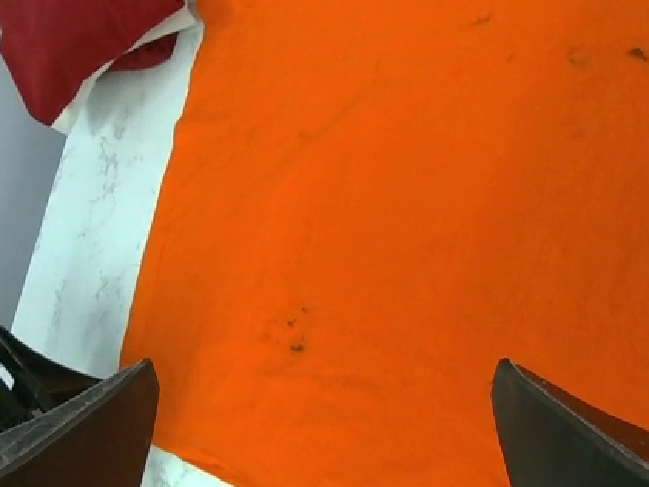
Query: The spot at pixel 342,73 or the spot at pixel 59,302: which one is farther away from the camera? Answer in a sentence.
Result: In this photo, of the spot at pixel 342,73 and the spot at pixel 59,302, the more distant one is the spot at pixel 59,302.
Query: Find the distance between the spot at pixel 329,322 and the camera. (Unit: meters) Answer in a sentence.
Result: The distance between the lens and the spot at pixel 329,322 is 0.424 metres.
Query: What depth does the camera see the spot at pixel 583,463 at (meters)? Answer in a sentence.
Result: In this image, the depth of the spot at pixel 583,463 is roughly 0.095 metres.
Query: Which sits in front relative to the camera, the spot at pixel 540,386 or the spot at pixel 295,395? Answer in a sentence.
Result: Comparing the spot at pixel 540,386 and the spot at pixel 295,395, the smaller distance from the camera belongs to the spot at pixel 540,386.
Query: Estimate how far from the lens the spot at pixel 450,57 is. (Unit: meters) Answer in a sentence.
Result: Looking through the camera, the spot at pixel 450,57 is about 0.415 metres away.
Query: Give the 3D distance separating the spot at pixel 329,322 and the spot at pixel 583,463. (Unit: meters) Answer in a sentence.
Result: The straight-line distance between the spot at pixel 329,322 and the spot at pixel 583,463 is 0.332 metres.
